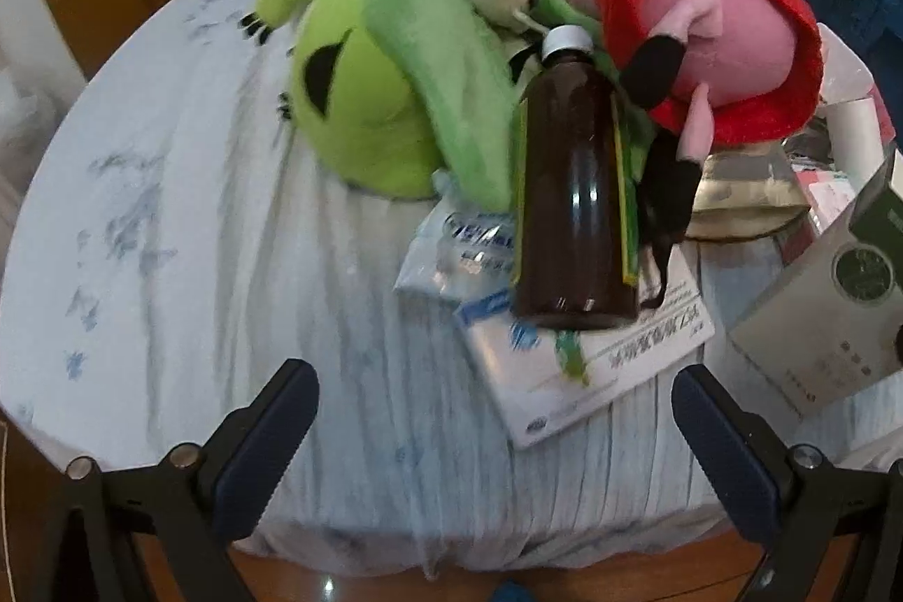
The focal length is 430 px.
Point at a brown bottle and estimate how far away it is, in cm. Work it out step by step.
Pixel: (572, 189)
Endpoints: (517, 178), (627, 178)
Apparent span = 627 - 517 = 110 px
Actual span ~ 4.0 cm
Depth = focal length * actual span / apparent span = 430 * 4.0 / 110 = 15.6 cm
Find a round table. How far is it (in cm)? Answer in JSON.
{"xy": [163, 259], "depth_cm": 23.8}
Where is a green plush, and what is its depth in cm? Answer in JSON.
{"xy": [366, 84], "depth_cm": 16.9}
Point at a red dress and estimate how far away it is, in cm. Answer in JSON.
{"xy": [708, 28], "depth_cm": 13.6}
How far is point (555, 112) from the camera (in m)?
0.154
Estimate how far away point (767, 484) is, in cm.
5.7
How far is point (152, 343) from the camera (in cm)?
20.6
